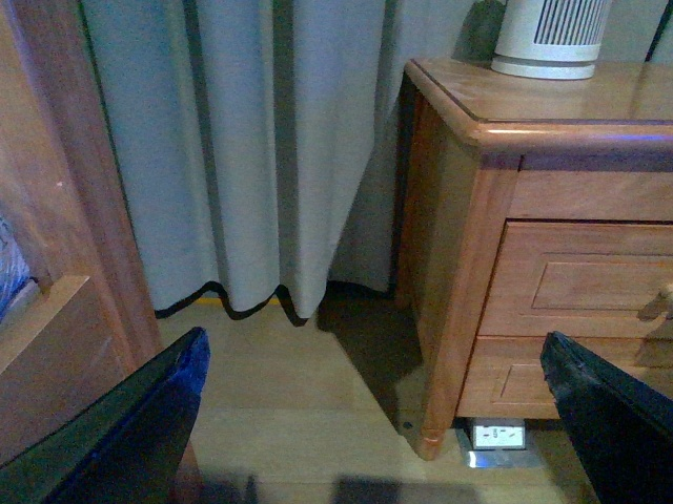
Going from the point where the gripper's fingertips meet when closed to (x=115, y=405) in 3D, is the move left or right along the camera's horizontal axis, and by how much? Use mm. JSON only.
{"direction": "left", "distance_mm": 47}

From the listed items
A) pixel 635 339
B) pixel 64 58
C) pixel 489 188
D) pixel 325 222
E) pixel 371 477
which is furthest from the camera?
pixel 325 222

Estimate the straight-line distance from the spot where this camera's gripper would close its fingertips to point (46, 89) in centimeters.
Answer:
28.9

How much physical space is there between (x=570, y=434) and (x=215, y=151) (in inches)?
26.70

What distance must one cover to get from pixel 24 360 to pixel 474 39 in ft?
2.319

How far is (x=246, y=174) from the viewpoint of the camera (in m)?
0.699

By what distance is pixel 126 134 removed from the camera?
645 millimetres

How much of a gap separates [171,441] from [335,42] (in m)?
0.617

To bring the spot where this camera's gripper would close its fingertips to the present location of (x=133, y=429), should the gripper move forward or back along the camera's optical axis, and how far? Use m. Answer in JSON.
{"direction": "back", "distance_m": 0.031}

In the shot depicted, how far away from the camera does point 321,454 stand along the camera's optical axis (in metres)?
0.632

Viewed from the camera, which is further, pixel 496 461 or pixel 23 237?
pixel 496 461

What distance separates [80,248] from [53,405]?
0.378 ft

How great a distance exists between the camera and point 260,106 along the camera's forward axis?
25.93 inches

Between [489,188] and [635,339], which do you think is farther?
[635,339]

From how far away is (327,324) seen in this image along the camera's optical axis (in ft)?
2.835

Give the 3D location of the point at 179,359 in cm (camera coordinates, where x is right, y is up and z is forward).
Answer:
(-3.2, -2.1, 8.6)

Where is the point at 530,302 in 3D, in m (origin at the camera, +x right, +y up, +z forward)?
(0.205, -0.047, 0.441)

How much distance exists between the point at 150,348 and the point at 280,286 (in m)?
0.503

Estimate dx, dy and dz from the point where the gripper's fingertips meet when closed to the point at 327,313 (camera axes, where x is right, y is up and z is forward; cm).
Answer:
(-2.7, -9.7, 79.3)

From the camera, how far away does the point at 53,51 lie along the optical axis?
0.276 meters

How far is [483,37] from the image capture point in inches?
25.84

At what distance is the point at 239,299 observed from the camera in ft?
2.753

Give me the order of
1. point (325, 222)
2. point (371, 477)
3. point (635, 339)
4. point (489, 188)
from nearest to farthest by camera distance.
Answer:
point (489, 188)
point (635, 339)
point (371, 477)
point (325, 222)

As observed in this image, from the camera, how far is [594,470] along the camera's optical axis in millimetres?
83

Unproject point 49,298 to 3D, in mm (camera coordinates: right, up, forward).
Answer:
(-214, -30, 311)

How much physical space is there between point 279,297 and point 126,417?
87.1 cm

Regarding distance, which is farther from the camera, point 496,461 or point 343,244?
point 343,244
